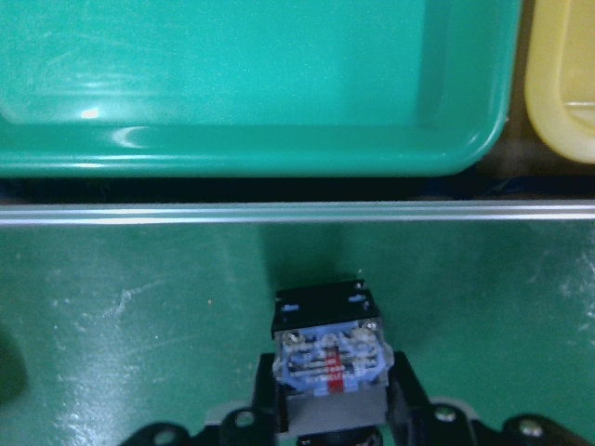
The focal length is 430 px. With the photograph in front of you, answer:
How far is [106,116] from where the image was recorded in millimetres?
203

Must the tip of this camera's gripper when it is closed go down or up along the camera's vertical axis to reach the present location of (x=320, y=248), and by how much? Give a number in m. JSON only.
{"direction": "up", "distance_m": 0.048}

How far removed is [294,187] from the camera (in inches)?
8.43

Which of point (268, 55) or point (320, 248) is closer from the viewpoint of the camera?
point (320, 248)

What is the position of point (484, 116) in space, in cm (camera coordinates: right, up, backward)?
(8.1, 4.6, -18.9)

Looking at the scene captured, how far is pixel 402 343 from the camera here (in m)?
0.168

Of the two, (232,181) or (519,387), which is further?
(232,181)

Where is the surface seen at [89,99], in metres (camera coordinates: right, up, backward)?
(-0.098, 0.057, -0.201)

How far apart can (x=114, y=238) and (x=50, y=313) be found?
1.56 inches

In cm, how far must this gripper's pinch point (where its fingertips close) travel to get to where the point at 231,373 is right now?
4.0

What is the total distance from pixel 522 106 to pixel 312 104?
99mm

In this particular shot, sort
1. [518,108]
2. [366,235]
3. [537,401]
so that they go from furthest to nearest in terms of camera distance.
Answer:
1. [518,108]
2. [537,401]
3. [366,235]

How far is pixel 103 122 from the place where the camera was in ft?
0.668

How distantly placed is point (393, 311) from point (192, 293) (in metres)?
0.075

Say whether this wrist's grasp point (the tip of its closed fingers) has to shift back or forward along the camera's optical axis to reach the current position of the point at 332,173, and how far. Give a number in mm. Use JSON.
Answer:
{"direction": "forward", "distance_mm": 31}

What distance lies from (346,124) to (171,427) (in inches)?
5.95

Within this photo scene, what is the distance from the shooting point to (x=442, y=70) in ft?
0.655

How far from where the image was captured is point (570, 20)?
0.199 m

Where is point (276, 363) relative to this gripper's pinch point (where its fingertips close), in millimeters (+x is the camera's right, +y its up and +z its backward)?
(-19, 14, 27)

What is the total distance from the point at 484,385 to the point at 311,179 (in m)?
0.117

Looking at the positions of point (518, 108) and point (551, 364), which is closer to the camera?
point (551, 364)

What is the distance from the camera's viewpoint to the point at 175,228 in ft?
0.500

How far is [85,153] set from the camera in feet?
0.615

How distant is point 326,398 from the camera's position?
5.00 inches

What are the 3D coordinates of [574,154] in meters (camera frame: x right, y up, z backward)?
(0.119, 0.030, -0.187)

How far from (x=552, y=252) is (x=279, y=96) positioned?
132 mm

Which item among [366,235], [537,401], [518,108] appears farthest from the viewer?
[518,108]
